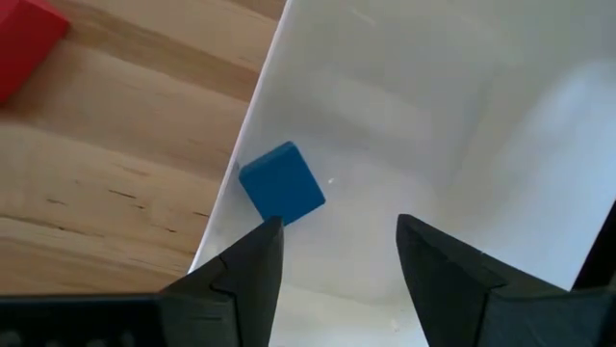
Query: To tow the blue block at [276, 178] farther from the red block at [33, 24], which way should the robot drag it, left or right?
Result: right
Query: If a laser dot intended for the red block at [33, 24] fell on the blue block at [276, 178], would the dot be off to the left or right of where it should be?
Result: right
